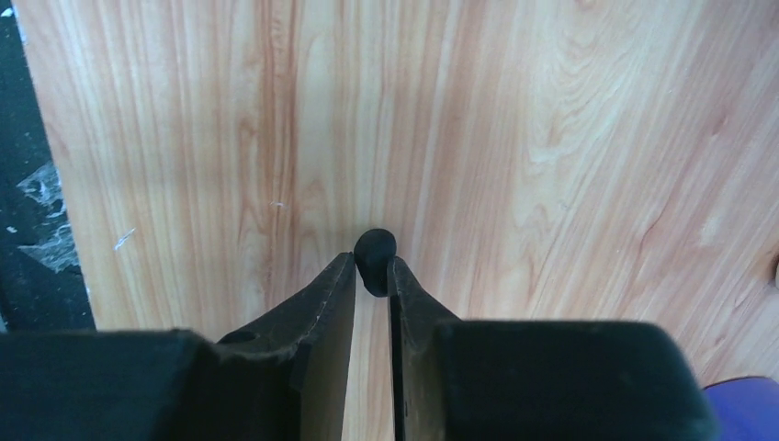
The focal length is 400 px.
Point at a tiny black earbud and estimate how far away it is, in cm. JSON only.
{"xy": [375, 256], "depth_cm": 14.9}
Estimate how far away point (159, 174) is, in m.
0.123
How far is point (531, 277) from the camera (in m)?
0.193
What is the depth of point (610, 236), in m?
0.196
